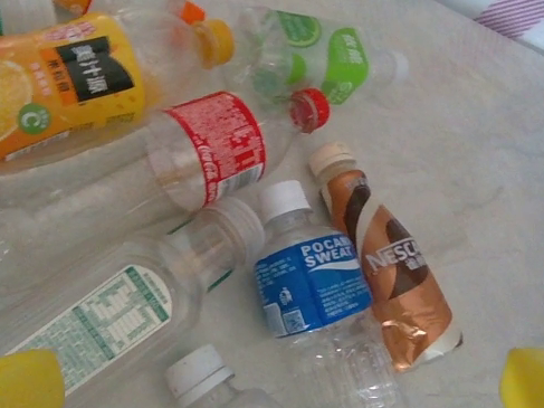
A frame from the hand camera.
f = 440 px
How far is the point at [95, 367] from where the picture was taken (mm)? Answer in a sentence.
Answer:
The point at [95, 367] is at a depth of 178 mm.
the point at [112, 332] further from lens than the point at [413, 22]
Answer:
No
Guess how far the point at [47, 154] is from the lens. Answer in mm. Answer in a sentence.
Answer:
The camera is separated from the point at [47, 154] by 231 mm.
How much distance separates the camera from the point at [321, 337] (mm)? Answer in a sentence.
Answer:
Relative to the camera, the point at [321, 337] sits at a depth of 245 mm.
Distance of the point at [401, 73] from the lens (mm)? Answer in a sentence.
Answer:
The point at [401, 73] has a depth from the camera of 376 mm.
